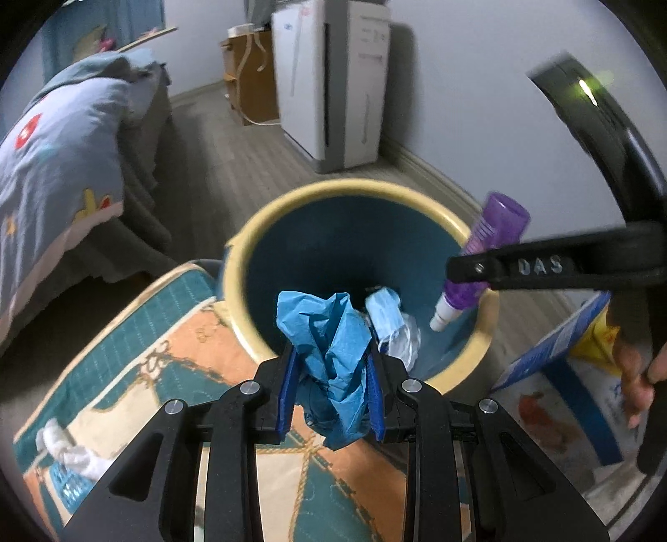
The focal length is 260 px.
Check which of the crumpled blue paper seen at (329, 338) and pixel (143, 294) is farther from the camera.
Looks like pixel (143, 294).
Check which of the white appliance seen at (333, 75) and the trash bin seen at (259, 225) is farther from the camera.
Looks like the white appliance.
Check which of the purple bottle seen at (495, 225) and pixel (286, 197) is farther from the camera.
Looks like pixel (286, 197).
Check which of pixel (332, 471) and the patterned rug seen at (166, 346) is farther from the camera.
Looks like the patterned rug seen at (166, 346).
